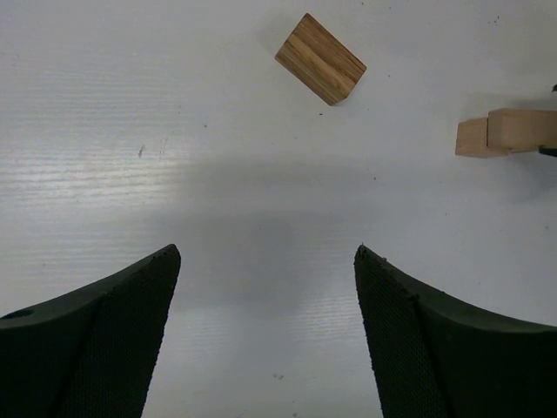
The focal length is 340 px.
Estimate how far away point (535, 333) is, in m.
0.045
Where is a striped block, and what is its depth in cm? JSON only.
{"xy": [321, 59], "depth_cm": 24.5}
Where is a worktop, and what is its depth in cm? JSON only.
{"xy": [97, 178], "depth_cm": 24.0}
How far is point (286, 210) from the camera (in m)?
0.277
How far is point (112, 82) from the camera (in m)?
0.238
